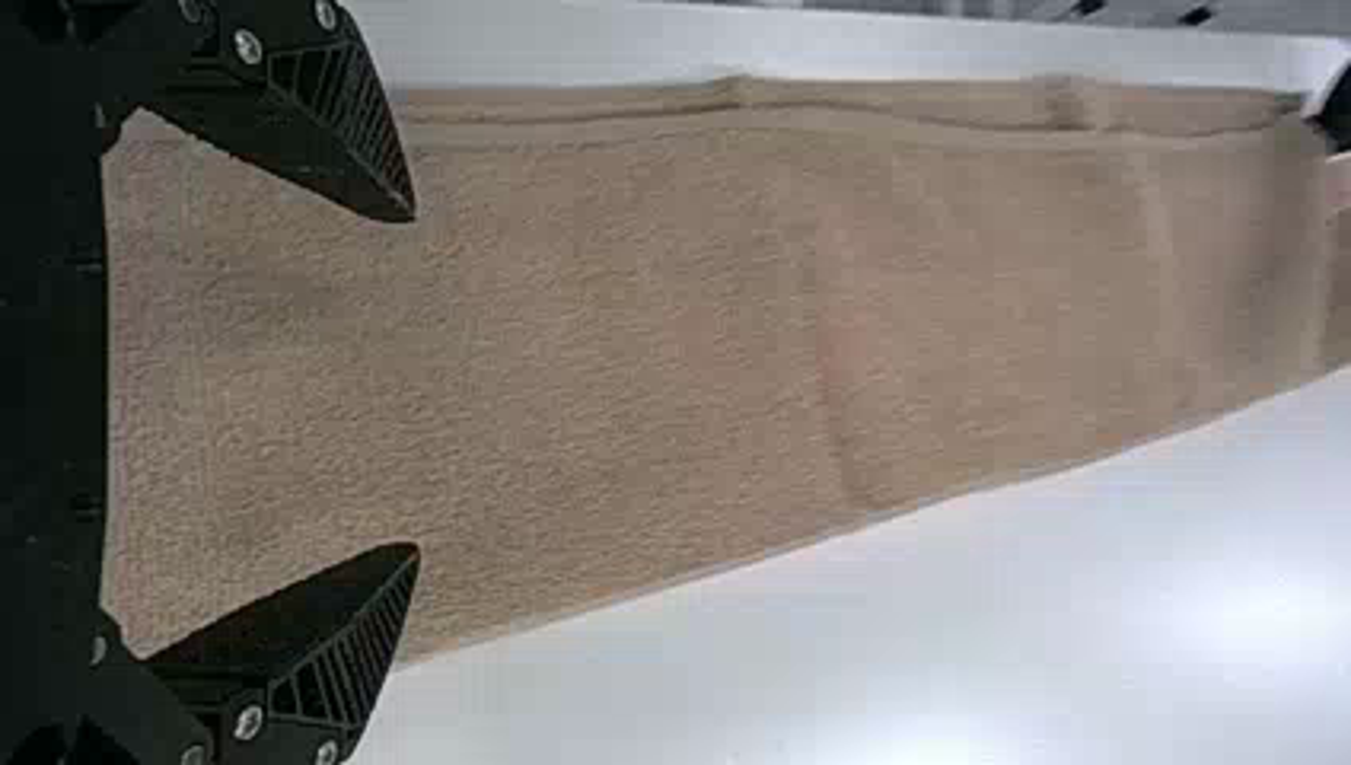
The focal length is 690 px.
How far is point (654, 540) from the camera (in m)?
0.227
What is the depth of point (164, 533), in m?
0.170
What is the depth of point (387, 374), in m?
0.200
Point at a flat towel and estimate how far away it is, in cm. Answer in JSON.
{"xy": [670, 349], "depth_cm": 24.0}
